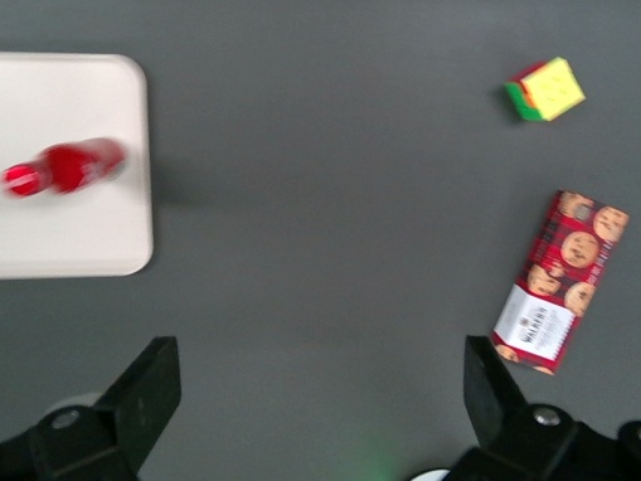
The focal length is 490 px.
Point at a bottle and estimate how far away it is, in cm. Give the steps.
Location: (66, 166)
Opposite edges: (55, 145), (71, 191)
Size in pixels = sqrt((71 - 55)^2 + (191 - 145)^2) = 49 px
Physical size ≈ 4.7 cm
Depth = focal length * physical size / size in pixels = 490 * 4.7 / 49 = 47.0 cm
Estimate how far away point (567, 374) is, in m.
0.708
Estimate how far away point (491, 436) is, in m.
0.108
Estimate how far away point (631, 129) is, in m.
0.663
